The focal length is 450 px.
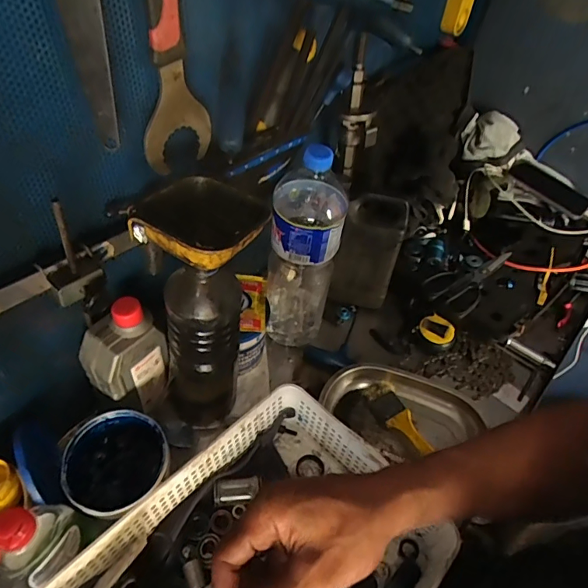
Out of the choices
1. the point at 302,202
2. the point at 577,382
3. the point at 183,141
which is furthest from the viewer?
the point at 577,382

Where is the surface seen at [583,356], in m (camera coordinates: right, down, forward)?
(0.671, 0.145, 1.035)

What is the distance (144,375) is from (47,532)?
0.174 m

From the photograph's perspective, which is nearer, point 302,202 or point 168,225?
point 168,225

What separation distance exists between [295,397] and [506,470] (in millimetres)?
258

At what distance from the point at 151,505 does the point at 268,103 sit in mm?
427

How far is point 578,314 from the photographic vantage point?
0.758m

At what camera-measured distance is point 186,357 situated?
462 mm

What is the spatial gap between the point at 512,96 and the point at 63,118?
775 mm

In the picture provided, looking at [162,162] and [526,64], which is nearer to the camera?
[162,162]

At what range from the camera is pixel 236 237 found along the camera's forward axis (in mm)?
402

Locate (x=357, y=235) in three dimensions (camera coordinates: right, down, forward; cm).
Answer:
(9.2, -8.5, 64.7)

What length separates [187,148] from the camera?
45.5cm

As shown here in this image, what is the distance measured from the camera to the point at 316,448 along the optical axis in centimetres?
56.4

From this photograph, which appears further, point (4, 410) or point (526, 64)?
point (526, 64)

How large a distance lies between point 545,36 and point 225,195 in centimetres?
55.5

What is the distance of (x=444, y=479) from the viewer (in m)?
0.314

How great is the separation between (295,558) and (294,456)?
28.3cm

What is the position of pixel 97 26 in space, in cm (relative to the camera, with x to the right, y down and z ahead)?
(-13.4, -18.3, 30.5)

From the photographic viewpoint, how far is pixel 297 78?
450mm

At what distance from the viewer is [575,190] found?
2.701 ft

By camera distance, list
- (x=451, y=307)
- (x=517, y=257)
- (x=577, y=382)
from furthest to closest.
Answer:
(x=577, y=382), (x=517, y=257), (x=451, y=307)

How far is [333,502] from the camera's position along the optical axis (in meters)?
0.287
